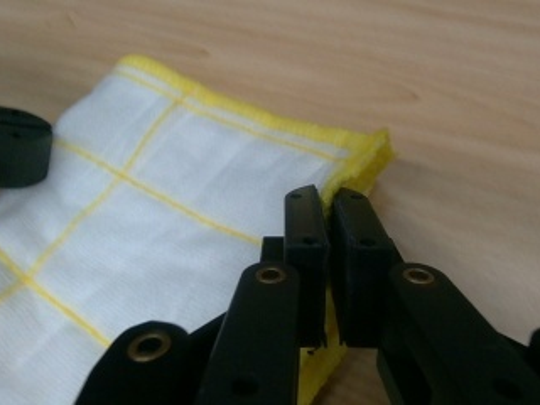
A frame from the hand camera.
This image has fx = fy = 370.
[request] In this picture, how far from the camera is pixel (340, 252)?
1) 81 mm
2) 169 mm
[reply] 1) 81 mm
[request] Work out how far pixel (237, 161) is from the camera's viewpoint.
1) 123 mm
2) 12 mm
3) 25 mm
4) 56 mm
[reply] 1) 123 mm
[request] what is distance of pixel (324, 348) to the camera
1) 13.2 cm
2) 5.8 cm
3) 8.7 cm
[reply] 3) 8.7 cm
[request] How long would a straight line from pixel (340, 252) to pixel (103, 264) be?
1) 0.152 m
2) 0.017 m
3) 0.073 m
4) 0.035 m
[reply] 3) 0.073 m
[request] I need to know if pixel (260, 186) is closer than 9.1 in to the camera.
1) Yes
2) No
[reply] 1) Yes
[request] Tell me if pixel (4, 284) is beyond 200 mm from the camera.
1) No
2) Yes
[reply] 1) No
